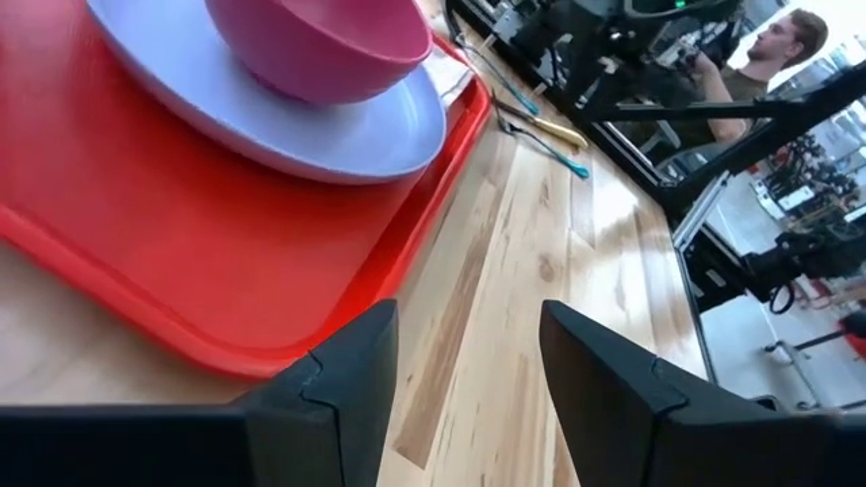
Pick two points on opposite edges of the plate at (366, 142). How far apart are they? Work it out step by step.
True span ≈ 20.1 cm
Opposite edges: (111, 46), (442, 146)
Span in the image = √((442 − 111)² + (146 − 46)²) = 346 px
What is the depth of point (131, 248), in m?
0.188
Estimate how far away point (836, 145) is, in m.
4.116
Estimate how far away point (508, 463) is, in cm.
25.3
